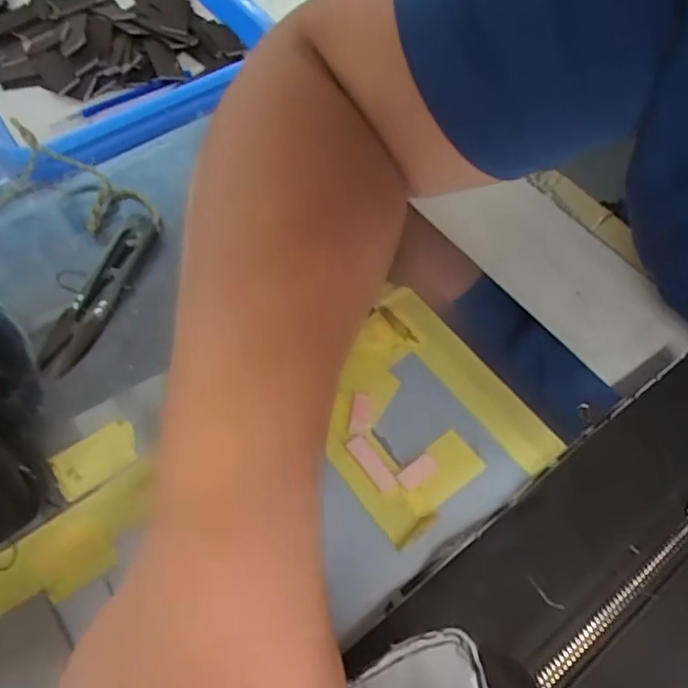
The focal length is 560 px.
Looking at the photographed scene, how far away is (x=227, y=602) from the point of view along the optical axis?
6.25 inches

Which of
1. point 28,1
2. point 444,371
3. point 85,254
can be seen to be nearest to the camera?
point 444,371

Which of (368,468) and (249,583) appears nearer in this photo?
(249,583)

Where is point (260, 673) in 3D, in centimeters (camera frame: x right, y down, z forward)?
(-2.3, 9.0, 15.4)

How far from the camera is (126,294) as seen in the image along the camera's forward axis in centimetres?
31.6

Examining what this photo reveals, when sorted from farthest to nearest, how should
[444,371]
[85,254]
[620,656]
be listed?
[85,254], [444,371], [620,656]

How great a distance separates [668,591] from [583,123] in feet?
0.700

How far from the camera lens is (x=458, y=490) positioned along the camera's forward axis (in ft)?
0.867

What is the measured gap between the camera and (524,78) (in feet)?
0.859

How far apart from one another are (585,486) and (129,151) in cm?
34.0

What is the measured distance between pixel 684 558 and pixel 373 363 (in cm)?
16.6

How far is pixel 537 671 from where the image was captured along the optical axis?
227 millimetres

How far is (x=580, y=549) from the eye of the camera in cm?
24.8

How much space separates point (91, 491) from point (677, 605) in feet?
0.865

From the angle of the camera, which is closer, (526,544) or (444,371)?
(526,544)

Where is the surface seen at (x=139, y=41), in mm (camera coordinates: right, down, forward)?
(-156, -231, 429)

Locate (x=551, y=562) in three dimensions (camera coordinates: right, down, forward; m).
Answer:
(0.090, 0.095, 0.245)

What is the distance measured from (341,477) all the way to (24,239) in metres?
0.234

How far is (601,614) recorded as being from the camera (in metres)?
0.238

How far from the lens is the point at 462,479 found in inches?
10.49

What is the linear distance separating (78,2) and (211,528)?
0.494 m

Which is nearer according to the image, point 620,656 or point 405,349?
point 620,656

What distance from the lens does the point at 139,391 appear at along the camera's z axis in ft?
0.941
